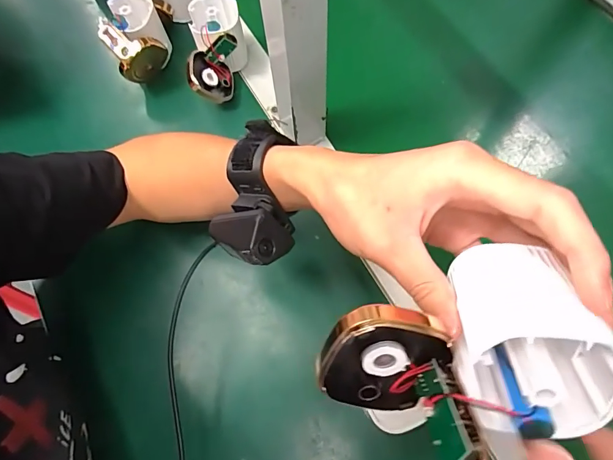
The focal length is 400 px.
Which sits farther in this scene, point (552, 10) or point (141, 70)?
point (552, 10)

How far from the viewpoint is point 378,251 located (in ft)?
0.625

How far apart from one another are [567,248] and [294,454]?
0.289 metres

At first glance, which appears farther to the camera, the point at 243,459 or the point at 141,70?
the point at 141,70

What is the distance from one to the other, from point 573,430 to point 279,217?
0.179 metres

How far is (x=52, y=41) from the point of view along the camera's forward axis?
125.8 centimetres

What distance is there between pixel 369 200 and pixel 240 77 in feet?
1.158

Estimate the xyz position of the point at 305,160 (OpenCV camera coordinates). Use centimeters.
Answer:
(-0.1, -4.0, 23.0)

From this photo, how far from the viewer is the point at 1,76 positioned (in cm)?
54.0

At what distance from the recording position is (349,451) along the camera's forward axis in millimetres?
340

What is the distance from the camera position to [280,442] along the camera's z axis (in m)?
0.346

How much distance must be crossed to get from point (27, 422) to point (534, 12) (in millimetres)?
679

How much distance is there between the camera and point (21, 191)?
0.265 m

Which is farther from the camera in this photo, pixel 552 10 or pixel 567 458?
pixel 552 10

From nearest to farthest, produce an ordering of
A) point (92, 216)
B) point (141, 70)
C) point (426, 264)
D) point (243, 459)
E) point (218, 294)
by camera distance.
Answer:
point (426, 264)
point (92, 216)
point (243, 459)
point (218, 294)
point (141, 70)

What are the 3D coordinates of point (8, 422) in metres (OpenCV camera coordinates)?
(-0.166, 0.107, 0.221)

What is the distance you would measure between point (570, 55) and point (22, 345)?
64.6 cm

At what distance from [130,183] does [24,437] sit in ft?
0.626

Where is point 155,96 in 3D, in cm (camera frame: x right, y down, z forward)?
(-18.3, -16.1, 48.2)

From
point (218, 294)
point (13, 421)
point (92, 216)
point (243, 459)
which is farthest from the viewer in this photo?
point (218, 294)

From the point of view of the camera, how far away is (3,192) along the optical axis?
25.6 centimetres

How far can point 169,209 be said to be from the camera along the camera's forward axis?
0.339 meters

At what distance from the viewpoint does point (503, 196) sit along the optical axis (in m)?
0.159
